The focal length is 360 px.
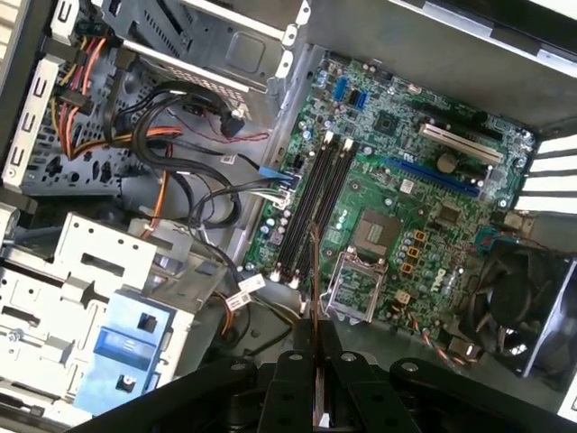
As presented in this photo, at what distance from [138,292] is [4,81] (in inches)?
5.78

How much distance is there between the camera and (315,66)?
1.199 feet

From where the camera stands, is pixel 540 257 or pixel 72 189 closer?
pixel 540 257

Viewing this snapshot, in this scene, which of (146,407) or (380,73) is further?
(380,73)

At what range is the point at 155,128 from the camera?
31.5 centimetres

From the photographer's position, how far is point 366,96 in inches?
14.14

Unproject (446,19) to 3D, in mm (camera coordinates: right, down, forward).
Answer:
(96, -123, 215)

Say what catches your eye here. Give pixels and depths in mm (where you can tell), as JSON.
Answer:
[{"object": "CPU socket", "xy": [365, 238], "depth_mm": 374}, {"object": "ram", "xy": [315, 289]}, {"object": "fan", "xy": [509, 302], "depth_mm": 284}]

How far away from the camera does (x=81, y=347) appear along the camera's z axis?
23.3 centimetres

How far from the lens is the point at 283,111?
37.3 cm

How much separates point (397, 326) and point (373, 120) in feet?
0.723

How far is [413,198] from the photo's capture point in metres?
0.374

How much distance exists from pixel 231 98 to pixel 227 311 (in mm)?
195

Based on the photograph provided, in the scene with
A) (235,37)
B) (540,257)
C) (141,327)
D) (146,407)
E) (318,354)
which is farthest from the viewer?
(235,37)

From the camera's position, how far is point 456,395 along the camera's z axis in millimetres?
93

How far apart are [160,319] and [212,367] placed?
13.0 centimetres

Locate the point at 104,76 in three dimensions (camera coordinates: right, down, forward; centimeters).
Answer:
(-14.3, -11.1, 27.2)

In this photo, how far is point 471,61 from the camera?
0.954 feet
